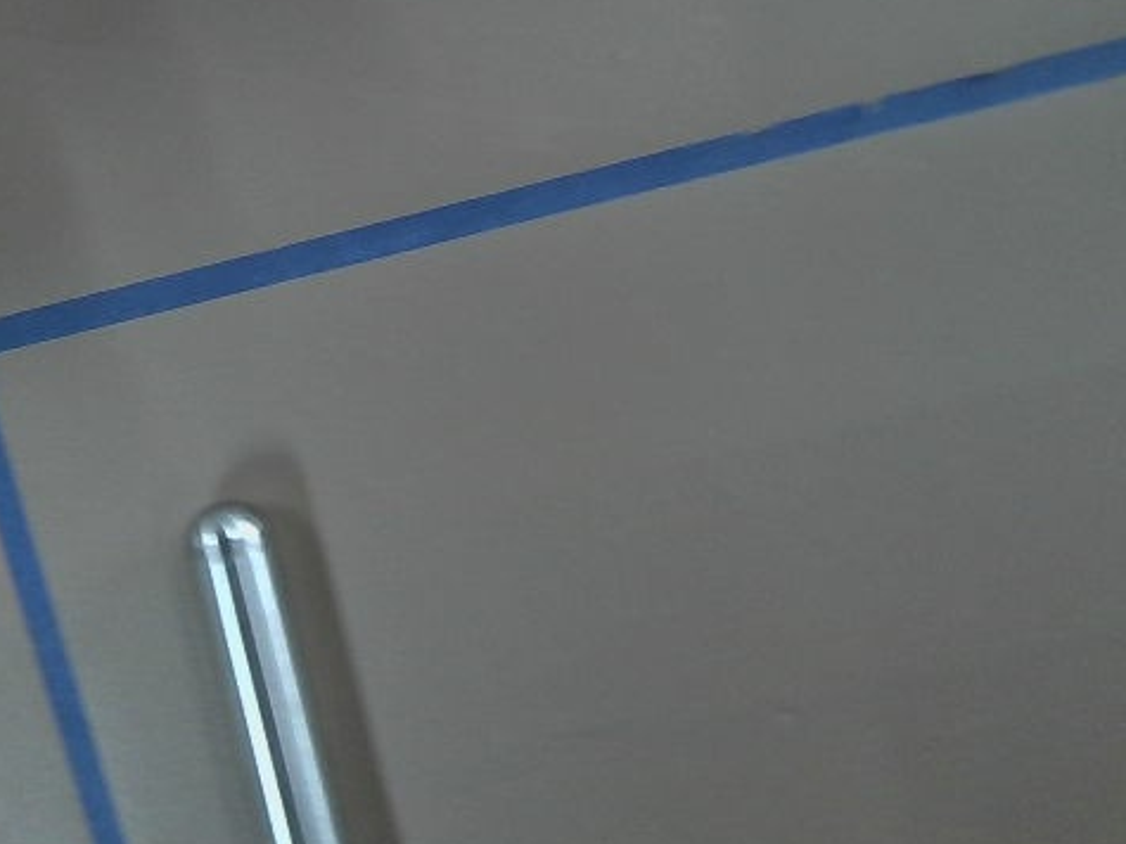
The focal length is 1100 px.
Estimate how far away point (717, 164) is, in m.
0.300
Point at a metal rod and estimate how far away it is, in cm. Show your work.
Position in the image: (240, 577)
Edges: (236, 700), (300, 685)
Apparent span = √((300 − 236)² + (700 − 685)²) = 66 px
Real span ≈ 1.9 cm
Distance from the camera = focal length × real span / apparent span = 1100 × 1.9 / 66 = 31.7 cm
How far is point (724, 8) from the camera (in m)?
0.296
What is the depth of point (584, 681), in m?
0.318
